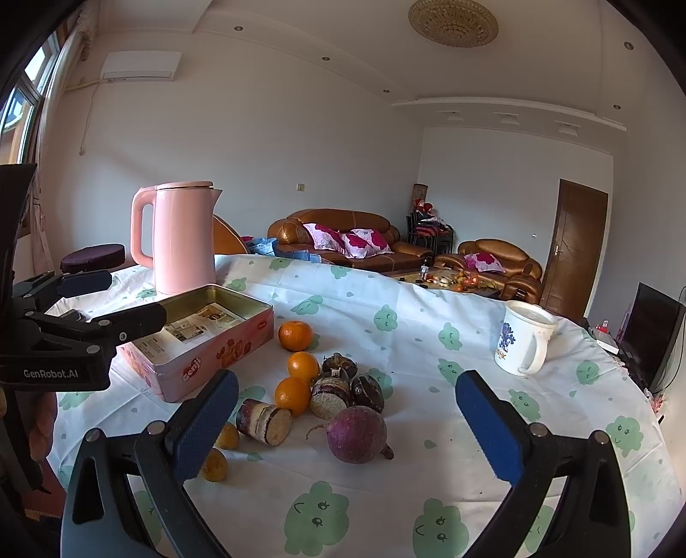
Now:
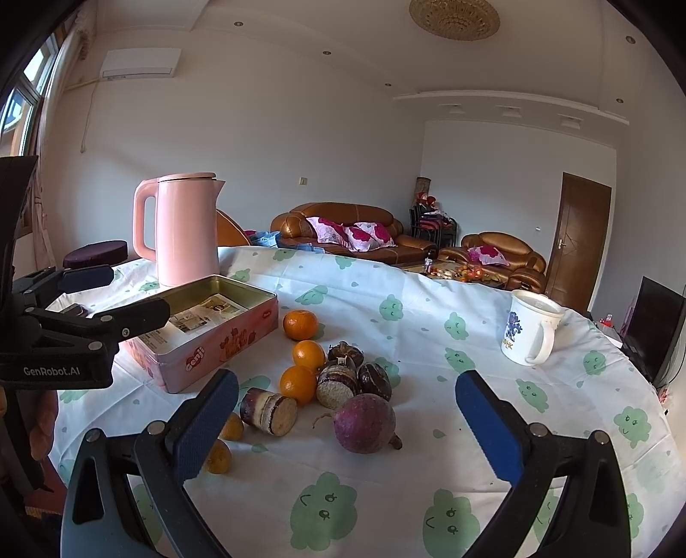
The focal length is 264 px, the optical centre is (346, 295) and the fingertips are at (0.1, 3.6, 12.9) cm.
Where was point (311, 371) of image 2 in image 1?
[305, 382]
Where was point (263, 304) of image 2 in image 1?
[259, 315]
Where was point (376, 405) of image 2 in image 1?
[367, 417]
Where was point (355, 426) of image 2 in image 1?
[347, 437]
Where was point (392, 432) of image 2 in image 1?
[383, 443]
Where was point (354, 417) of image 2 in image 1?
[346, 429]
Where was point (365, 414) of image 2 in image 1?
[357, 426]
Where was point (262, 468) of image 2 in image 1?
[257, 476]
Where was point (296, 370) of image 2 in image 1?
[290, 382]
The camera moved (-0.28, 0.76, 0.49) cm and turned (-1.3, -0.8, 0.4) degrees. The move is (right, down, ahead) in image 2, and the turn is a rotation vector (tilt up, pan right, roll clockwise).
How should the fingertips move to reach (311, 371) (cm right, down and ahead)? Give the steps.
Same point in image 1: (305, 382)
Lens distortion: small
With the camera's turn undone = (305, 382) rotated by (1.3, 0.8, -0.4) degrees = (310, 376)
Shift in y = 376 - 371 = 5 px, too small to triangulate
Depth ≈ 24.8 cm
Right of the camera ≈ -3.4 cm
Down from the camera ≈ 7.3 cm
From the fingertips = (right, down, depth) - fingertips = (-3.4, 7.3, 24.8) - (0.1, 3.6, 12.9) = (-3.5, 3.7, 11.9) cm
Between the fingers? no
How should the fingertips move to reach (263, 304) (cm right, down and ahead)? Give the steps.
Same point in image 1: (259, 315)
Lens distortion: small
With the camera's turn undone = (259, 315) rotated by (1.3, 0.8, -0.4) degrees = (263, 309)
Shift in y = 309 - 304 = 5 px, too small to triangulate
Depth ≈ 33.1 cm
Right of the camera ≈ -10.7 cm
Down from the camera ≈ 1.1 cm
From the fingertips = (right, down, depth) - fingertips = (-10.7, 1.1, 33.1) - (0.1, 3.6, 12.9) = (-10.8, -2.5, 20.2) cm
Between the fingers? no
